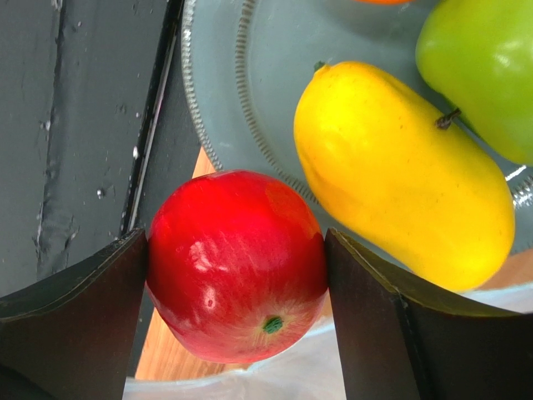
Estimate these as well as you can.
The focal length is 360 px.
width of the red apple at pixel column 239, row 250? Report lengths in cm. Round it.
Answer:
about 7 cm
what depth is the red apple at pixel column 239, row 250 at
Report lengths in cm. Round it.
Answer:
about 12 cm
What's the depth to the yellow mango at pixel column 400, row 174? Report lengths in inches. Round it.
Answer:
about 6 in
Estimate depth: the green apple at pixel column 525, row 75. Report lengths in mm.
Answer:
about 111 mm
